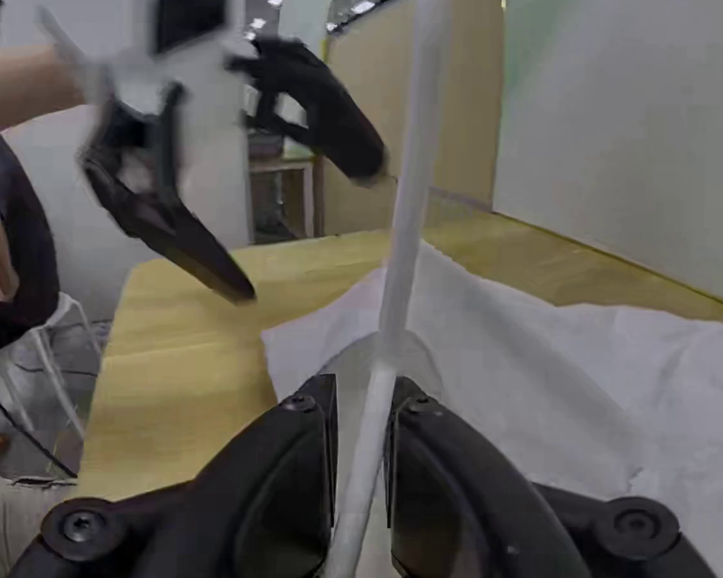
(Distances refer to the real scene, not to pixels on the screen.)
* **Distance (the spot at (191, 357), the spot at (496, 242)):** 55.1 cm.
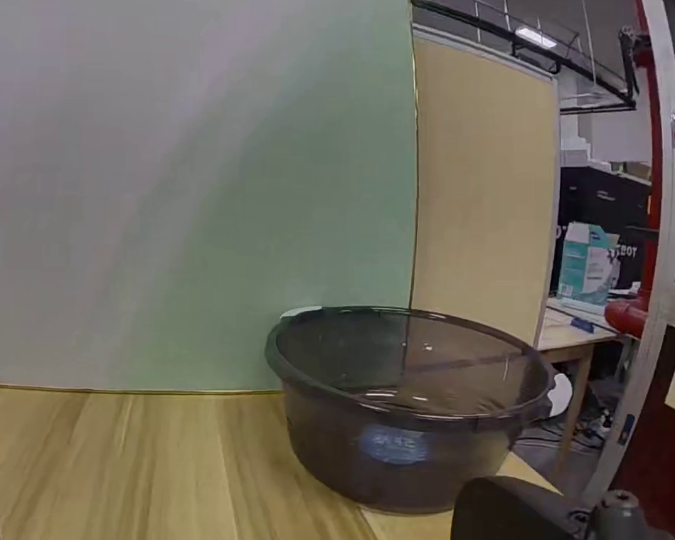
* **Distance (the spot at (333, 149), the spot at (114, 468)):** 56.0 cm.
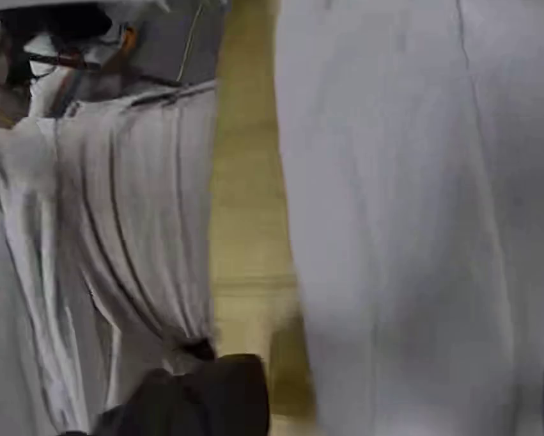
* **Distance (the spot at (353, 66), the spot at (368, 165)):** 3.9 cm.
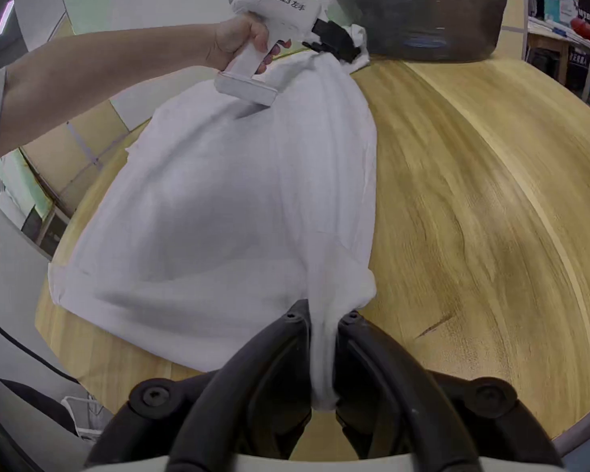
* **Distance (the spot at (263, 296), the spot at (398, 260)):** 8.1 cm.
